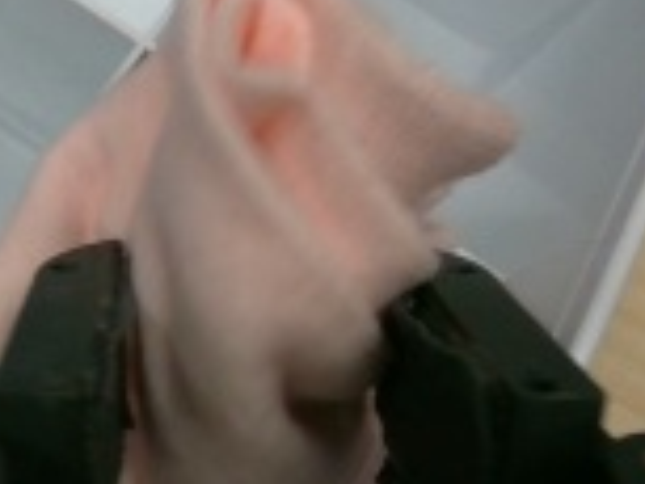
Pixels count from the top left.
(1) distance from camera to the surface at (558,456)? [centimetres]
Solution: 7.2 centimetres
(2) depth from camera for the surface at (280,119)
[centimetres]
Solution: 8.6 centimetres
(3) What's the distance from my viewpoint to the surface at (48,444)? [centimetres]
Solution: 6.6 centimetres
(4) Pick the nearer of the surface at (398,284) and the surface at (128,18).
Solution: the surface at (398,284)
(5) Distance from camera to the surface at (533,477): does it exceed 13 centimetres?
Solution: no
